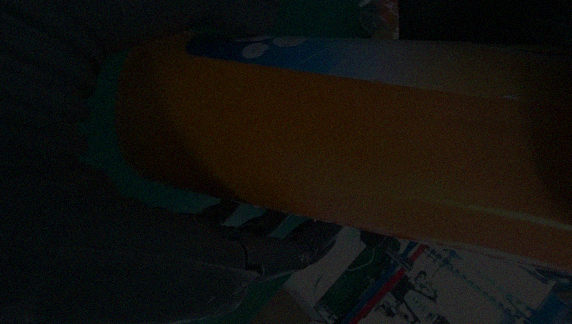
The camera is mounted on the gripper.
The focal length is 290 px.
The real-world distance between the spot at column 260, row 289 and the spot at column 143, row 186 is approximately 47 centimeters.
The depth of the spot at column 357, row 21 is 33 centimeters.
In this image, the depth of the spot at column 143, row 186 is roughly 27 centimeters.
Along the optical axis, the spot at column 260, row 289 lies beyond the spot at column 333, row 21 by 34 centimeters.
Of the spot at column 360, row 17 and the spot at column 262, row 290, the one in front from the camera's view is the spot at column 360, row 17.
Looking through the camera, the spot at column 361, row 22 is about 34 centimeters away.
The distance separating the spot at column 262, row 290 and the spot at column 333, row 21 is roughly 58 centimeters.
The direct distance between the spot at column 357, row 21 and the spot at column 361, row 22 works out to 1 centimeter.
